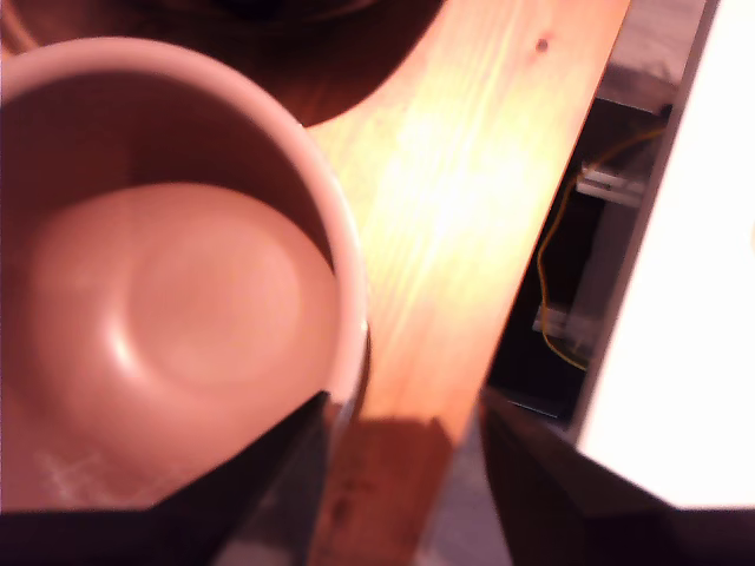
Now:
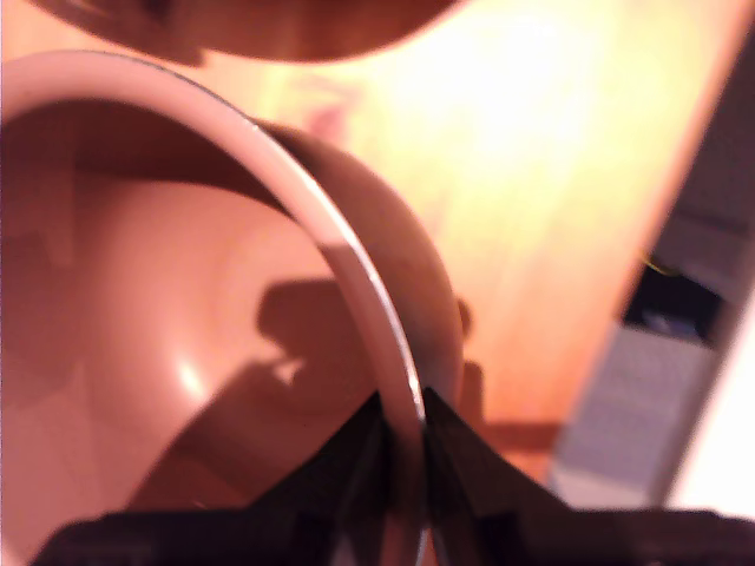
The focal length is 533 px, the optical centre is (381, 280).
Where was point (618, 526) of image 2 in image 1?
on the gripper
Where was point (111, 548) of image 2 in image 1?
on the gripper
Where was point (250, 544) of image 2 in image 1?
on the gripper
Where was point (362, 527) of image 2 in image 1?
on the gripper
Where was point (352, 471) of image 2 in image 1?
on the gripper
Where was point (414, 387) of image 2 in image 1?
moved
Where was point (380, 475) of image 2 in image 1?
on the gripper
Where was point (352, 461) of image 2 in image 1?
on the gripper
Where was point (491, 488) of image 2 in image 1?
on the gripper
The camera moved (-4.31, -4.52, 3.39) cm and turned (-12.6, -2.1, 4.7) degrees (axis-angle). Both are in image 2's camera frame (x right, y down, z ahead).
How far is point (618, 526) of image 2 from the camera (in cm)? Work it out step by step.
In image 1: it moves with the camera, so can't triangulate
Depth ≈ 5.5 cm
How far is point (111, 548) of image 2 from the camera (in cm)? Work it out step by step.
In image 1: it moves with the camera, so can't triangulate
Depth ≈ 5.4 cm
